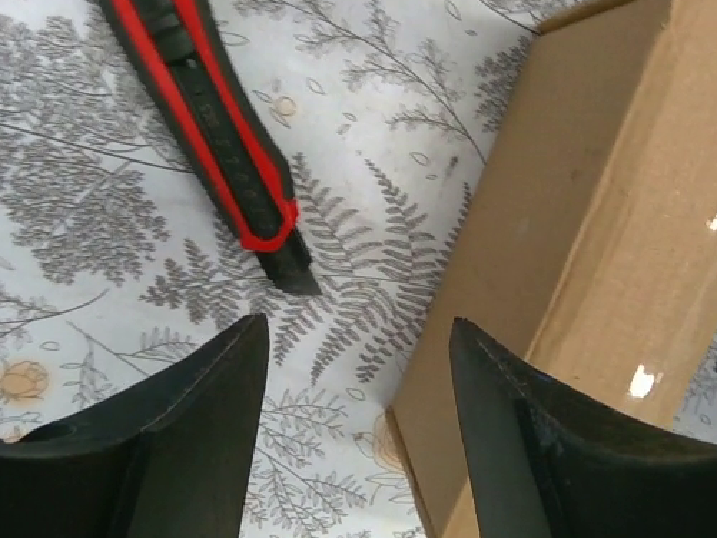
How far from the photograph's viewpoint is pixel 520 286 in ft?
0.586

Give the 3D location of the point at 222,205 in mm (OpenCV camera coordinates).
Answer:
(-52, -24, 214)

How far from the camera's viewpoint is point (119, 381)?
244mm

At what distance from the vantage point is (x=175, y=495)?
0.260ft

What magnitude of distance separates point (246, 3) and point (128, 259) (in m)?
0.112

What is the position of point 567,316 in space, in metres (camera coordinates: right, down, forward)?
(0.059, 0.014, 0.158)

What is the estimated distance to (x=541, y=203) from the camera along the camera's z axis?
18.0 cm

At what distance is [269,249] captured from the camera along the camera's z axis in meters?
0.220

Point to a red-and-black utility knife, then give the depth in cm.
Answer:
(196,93), 20.7 cm

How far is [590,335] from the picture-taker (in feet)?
0.513

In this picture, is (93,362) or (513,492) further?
(93,362)

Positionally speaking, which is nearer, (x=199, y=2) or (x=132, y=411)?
(x=132, y=411)

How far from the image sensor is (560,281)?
0.160 meters

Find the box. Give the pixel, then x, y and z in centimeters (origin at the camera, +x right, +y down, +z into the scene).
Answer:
[633, 216], at (7.4, -1.4, 15.0)

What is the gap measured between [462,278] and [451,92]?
0.250 ft

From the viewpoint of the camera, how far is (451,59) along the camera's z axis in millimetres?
225

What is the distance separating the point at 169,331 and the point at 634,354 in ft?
0.590

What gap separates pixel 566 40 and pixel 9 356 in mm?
253

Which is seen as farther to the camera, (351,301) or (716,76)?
(351,301)
